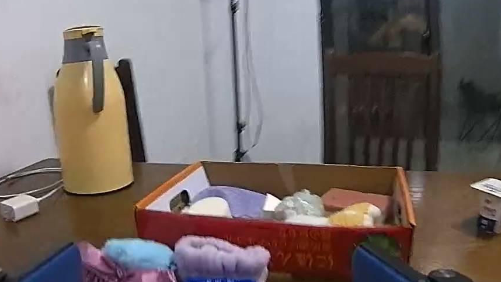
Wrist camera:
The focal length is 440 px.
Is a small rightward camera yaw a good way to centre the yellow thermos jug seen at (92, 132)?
no
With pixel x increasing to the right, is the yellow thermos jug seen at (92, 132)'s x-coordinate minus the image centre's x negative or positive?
negative
